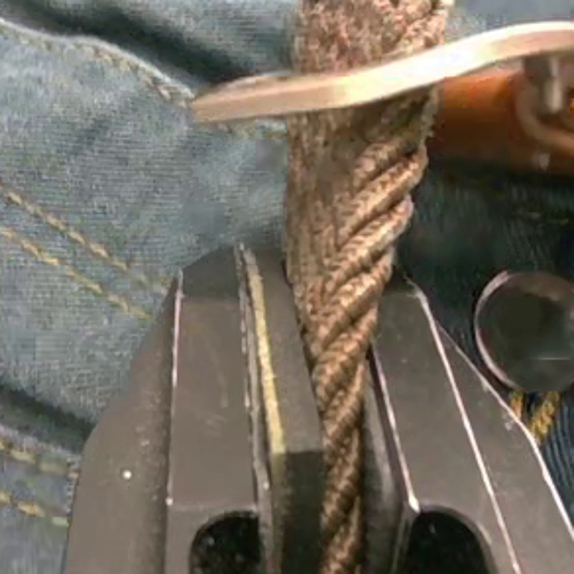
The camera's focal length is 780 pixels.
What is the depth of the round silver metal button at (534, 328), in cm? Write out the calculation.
Real size ≈ 1.6 cm
Edge pixels: (534, 272), (534, 394)
Size in the image = 394 - 272 = 122 px
Distance from the camera = focal length × real size / size in the image = 780 × 1.6 / 122 = 10.2 cm
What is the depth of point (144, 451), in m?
0.062
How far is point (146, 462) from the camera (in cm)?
6.1
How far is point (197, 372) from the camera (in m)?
0.067
